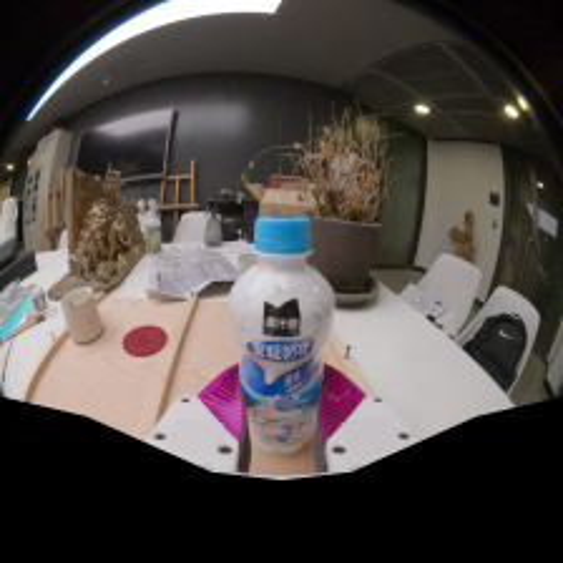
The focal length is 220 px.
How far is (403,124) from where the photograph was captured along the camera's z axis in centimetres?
254.3

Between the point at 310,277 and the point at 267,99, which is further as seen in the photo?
the point at 267,99

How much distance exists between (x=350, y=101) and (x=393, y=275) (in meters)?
2.81

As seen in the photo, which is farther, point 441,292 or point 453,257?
point 441,292

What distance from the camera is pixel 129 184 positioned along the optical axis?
1914 mm

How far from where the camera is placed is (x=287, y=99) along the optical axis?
1986 millimetres

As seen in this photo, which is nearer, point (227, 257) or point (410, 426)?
point (410, 426)

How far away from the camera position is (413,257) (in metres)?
3.62

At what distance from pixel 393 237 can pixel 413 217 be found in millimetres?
608

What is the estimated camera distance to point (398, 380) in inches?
11.32

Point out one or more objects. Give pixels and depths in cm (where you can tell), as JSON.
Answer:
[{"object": "round red coaster", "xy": [144, 338], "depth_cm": 32.6}, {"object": "pale cup", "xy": [84, 312]}, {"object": "plastic water bottle", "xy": [282, 327]}, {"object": "light-blue cap", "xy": [282, 235], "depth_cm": 8.8}, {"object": "wooden table", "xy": [139, 383], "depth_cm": 23.4}]

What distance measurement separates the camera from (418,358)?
337mm

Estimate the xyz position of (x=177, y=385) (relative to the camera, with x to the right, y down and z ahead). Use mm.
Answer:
(-144, 143, 248)

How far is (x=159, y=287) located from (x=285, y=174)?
2295mm

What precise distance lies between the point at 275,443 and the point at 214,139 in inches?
104.15

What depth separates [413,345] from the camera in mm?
374

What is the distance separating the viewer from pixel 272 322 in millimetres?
89

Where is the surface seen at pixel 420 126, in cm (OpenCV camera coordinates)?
(235.3, -261.3, 240.9)
